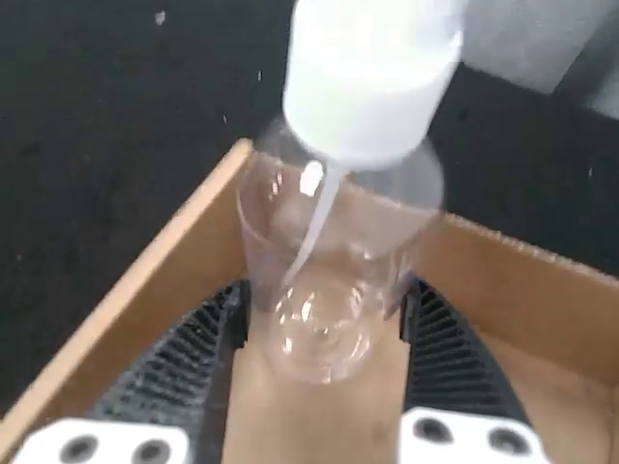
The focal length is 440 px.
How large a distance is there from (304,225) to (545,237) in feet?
0.500

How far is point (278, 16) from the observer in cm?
29.5

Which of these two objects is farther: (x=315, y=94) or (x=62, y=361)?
(x=62, y=361)

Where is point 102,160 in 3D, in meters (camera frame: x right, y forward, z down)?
(-0.102, 0.223, -0.033)

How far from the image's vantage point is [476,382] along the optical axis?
86 mm

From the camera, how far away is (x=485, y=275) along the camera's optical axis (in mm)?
142

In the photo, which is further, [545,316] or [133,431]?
[545,316]

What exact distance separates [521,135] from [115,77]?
22.8cm

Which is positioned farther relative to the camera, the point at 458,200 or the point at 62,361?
the point at 458,200

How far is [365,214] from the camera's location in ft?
0.264

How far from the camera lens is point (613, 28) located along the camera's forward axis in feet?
1.019

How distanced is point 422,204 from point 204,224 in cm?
7.0

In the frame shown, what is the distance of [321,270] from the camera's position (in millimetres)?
95

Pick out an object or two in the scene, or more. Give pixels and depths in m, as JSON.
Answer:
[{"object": "capped bottle", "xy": [338, 222], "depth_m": 0.082}]

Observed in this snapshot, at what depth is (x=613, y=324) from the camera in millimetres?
135

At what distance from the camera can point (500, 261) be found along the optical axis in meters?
0.135

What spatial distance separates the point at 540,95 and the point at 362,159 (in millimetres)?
225

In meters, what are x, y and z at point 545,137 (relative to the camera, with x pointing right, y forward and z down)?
(0.124, 0.226, -0.046)
